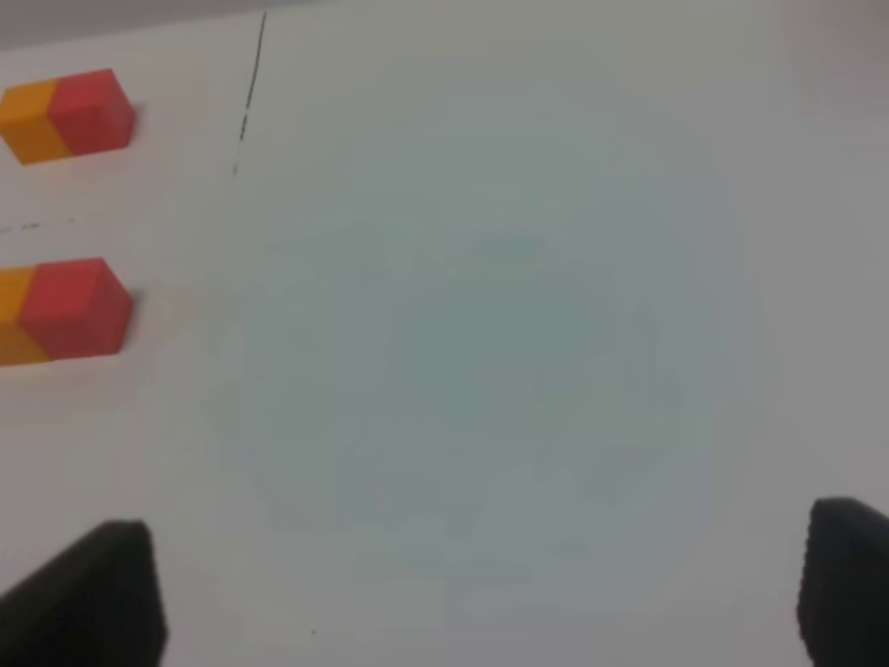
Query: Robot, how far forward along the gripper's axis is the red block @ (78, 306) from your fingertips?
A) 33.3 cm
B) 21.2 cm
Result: A)
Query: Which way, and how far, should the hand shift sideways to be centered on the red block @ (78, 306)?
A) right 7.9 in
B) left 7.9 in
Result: B)
